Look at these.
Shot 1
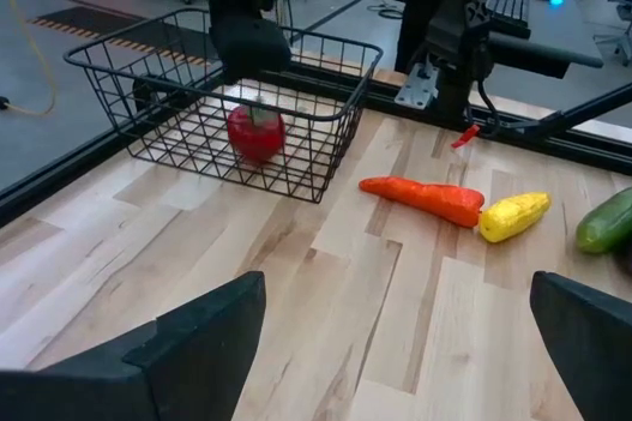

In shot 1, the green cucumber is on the right.
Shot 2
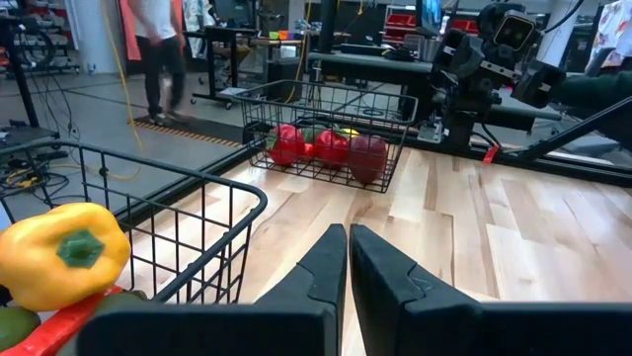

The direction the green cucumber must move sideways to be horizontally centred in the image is right.
